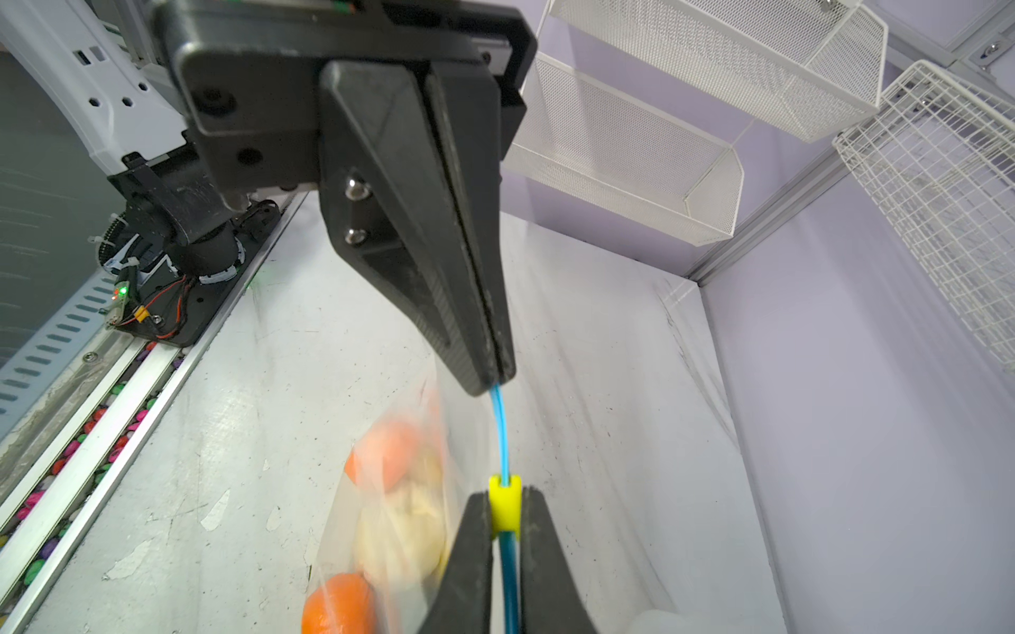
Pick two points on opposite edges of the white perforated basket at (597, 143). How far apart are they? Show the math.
Actual span ≈ 15.6 cm
Edge pixels: (607, 209), (650, 106)
Span in pixels = √((650 − 607)² + (209 − 106)²) = 112 px
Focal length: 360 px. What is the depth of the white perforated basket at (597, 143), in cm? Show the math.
Distance from the camera = focal length × actual span ÷ span in pixels = 360 × 15.6 ÷ 112 = 50.1 cm
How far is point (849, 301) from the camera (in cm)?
48.2
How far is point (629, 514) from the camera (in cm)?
43.0
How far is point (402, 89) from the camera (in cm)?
8.6
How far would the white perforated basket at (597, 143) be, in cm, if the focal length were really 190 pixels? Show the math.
Distance from the camera = focal length × actual span ÷ span in pixels = 190 × 15.6 ÷ 112 = 26.5 cm
